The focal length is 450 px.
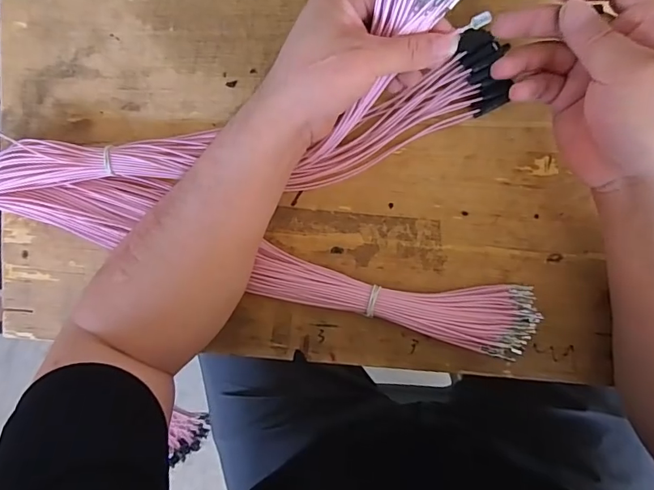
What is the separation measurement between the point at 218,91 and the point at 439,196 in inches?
8.38

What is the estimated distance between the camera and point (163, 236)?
0.322 metres

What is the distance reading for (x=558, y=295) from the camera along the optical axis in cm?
39.9

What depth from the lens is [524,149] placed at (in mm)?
382

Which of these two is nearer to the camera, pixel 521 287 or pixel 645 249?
pixel 645 249

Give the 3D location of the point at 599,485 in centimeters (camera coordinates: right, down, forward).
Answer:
(25.3, 22.3, 48.0)

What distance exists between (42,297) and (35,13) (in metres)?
0.268

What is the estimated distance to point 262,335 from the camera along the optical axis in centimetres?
41.7

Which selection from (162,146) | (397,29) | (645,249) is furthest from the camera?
(162,146)

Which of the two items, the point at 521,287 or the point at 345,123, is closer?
the point at 345,123

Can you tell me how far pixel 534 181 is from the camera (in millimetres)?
383

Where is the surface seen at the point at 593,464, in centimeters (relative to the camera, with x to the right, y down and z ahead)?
(25.3, 20.8, 48.8)

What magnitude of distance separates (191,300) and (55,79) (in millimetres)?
252

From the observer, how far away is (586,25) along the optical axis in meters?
0.287

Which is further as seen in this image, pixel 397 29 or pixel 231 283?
pixel 231 283

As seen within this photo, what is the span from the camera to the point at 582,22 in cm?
28.7

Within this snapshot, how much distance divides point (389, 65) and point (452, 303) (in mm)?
203

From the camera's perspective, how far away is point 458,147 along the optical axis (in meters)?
0.384

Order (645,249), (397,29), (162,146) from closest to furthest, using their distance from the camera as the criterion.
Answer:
(397,29) → (645,249) → (162,146)

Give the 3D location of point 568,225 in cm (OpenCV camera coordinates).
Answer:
(19.5, -1.8, 38.9)

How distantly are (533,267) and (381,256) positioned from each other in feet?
0.406

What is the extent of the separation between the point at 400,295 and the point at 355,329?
54 mm

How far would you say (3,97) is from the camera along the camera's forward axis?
39.1 cm
